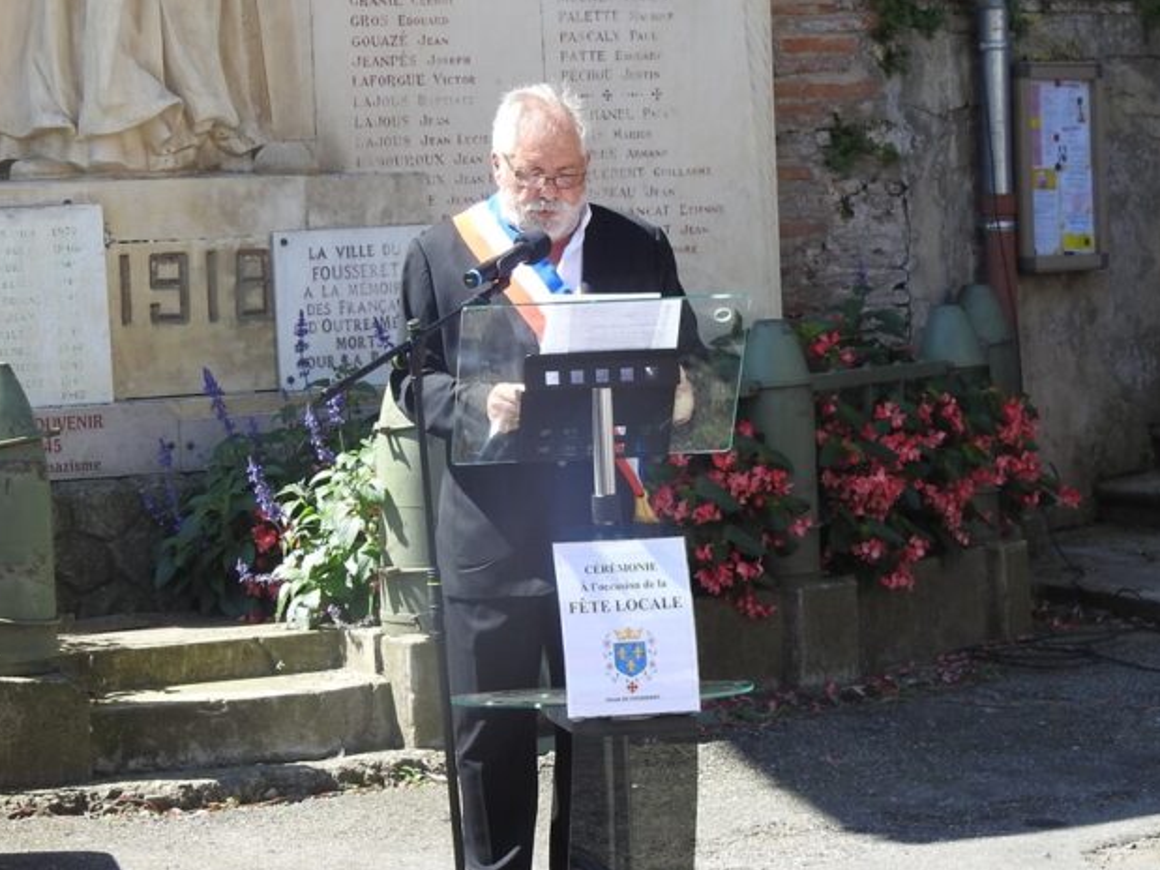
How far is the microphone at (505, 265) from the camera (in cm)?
577.0
